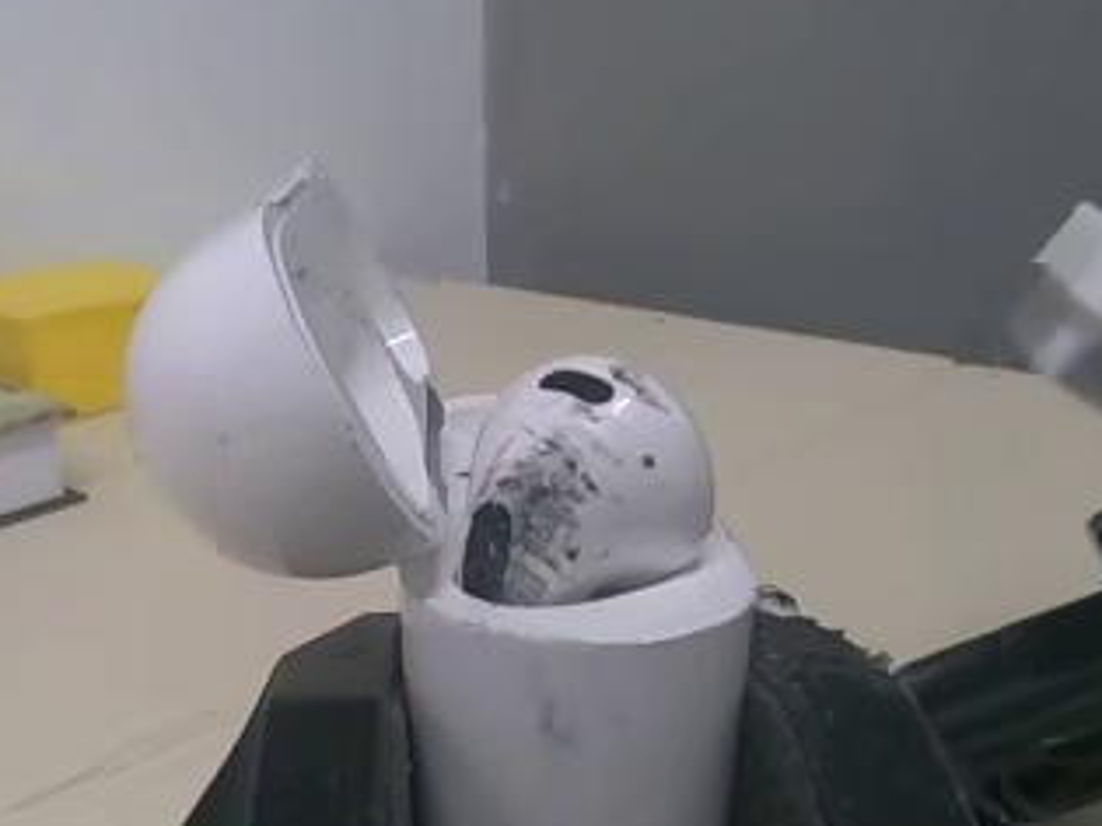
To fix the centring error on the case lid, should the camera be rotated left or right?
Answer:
left
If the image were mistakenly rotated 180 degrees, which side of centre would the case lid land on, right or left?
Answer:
right
